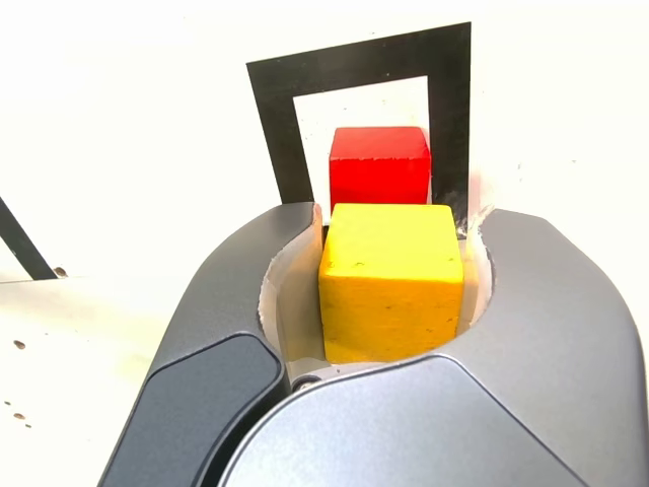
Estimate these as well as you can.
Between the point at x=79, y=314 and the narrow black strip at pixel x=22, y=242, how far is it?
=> About 0.063 meters, straight-line.
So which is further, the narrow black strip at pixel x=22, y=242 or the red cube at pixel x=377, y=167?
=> The narrow black strip, I'd say.
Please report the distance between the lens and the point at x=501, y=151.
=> That's 0.188 meters.
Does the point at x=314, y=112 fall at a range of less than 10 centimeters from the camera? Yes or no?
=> no
